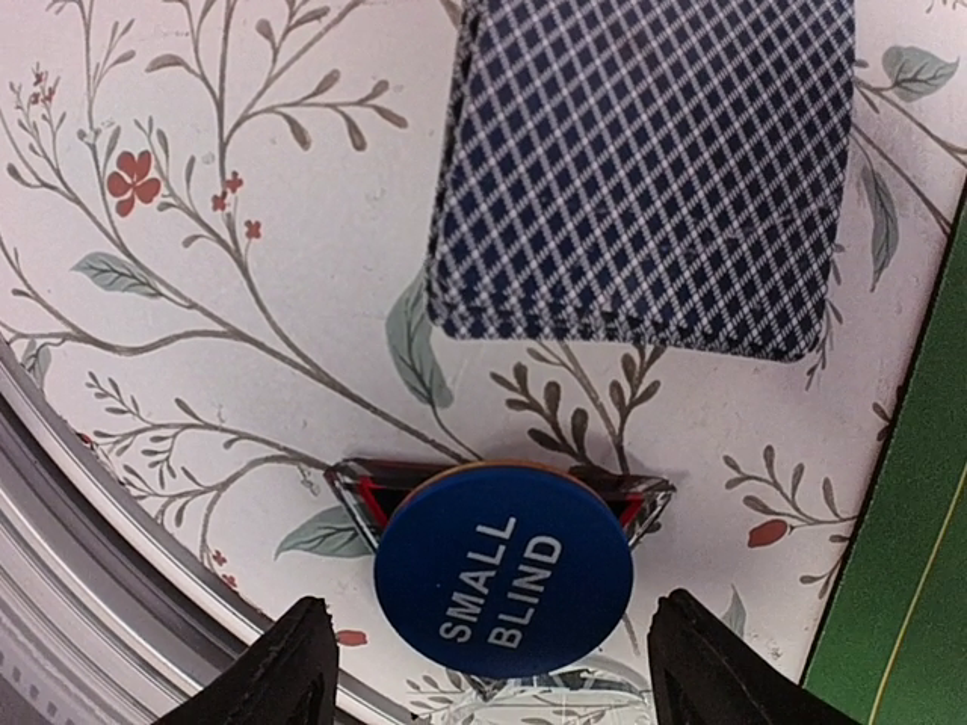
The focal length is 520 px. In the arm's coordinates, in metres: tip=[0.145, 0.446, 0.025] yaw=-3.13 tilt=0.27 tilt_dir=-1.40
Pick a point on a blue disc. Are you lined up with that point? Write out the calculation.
Blue disc: at (505, 573)
Where the gripper would land: (492, 623)
Offset right in the image ≈ 0.003 m
Offset up in the image ≈ 0.016 m
Image right, in the arm's axes = (cos(yaw), sin(yaw)) = (cos(-3.13), sin(-3.13)) = (-1.000, -0.012)
Image up, in the arm's axes = (-sin(yaw), cos(yaw)) = (0.012, -1.000)
Move = offset right × image right + offset up × image up = 0.003 × (-1.000, -0.012) + 0.016 × (0.012, -1.000) = (-0.003, -0.016) m
New position = tip + move = (0.145, 0.446) + (-0.003, -0.016) = (0.142, 0.430) m
Distance to move = √((-0.003)² + (-0.016)²) = 0.016 m
Lined up (within 0.02 m)? 0.016 < 0.02, so yes
